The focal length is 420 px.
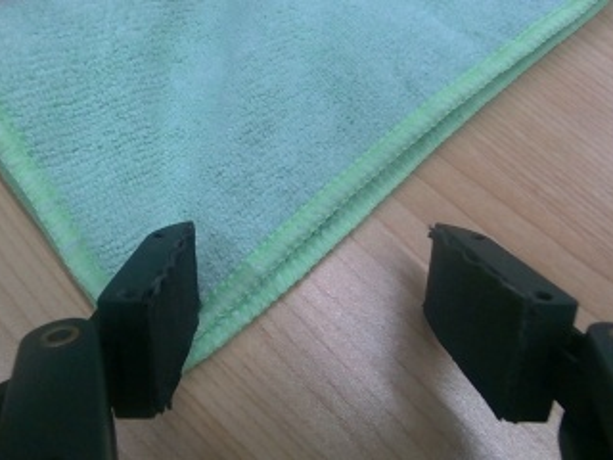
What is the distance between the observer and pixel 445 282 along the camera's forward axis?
87 mm

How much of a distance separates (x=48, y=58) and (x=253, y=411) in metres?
0.11

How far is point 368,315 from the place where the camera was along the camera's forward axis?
0.11 meters

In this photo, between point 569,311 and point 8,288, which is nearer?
point 569,311

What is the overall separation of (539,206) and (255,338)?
0.291 ft

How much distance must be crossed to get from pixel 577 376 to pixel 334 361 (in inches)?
2.04

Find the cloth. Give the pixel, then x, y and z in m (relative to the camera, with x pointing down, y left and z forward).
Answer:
[255,123], at (-0.031, 0.015, 0.121)

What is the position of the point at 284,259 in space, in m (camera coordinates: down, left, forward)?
(0.008, 0.006, 0.109)

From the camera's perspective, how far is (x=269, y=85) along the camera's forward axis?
0.13 m

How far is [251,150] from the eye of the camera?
0.369 feet

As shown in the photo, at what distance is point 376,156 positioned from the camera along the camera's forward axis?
120mm

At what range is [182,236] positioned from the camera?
3.31 inches

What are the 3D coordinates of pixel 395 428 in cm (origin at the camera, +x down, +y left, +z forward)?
(4.6, -2.0, 9.7)

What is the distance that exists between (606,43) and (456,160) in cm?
7.8

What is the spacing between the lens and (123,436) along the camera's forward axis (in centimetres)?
9.2

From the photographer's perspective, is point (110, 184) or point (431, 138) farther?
point (431, 138)

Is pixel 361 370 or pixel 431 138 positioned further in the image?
pixel 431 138

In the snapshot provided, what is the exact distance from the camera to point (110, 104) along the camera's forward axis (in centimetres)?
11.1
